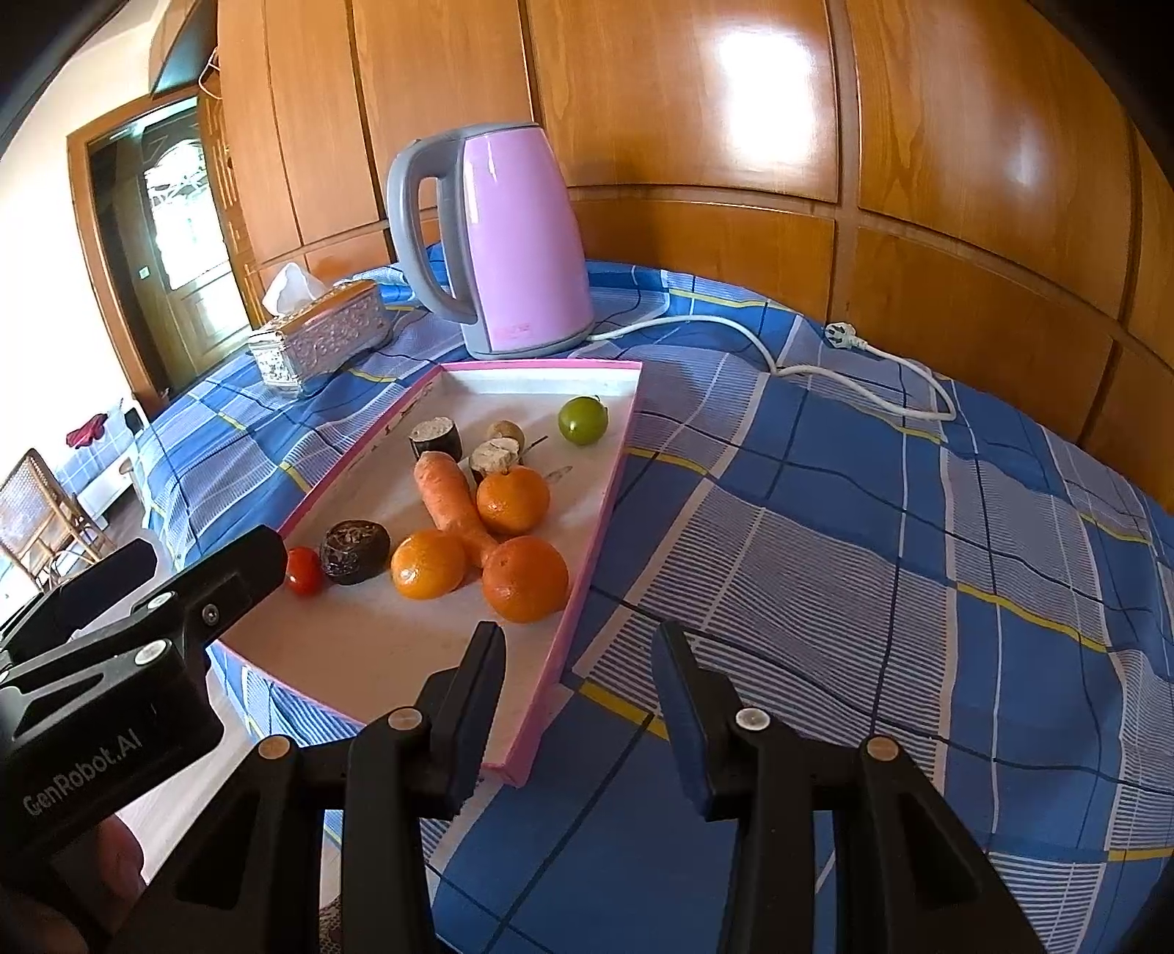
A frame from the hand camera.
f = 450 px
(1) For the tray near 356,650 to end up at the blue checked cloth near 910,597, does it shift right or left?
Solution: right
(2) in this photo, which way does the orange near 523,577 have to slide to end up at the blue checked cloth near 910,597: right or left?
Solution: right
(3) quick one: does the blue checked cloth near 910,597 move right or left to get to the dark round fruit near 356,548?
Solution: left
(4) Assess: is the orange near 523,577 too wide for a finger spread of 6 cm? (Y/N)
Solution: N.
